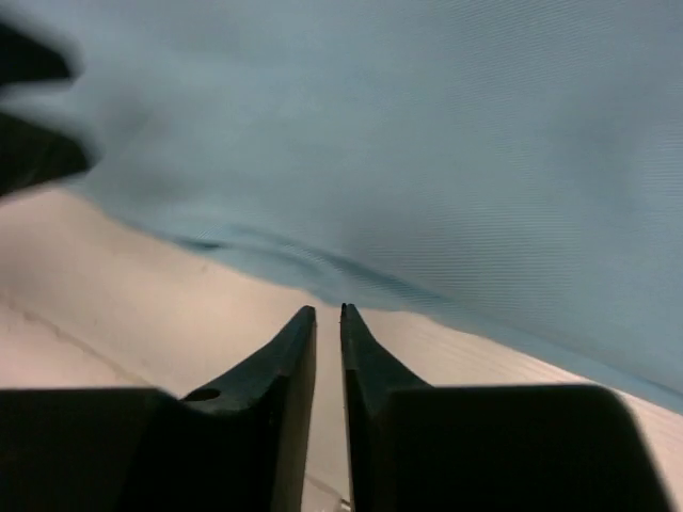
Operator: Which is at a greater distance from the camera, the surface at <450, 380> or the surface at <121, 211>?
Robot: the surface at <121, 211>
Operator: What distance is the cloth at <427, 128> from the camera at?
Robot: 207 millimeters
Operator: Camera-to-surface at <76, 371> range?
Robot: 366 millimeters
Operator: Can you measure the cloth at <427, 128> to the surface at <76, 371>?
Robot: 358 millimeters
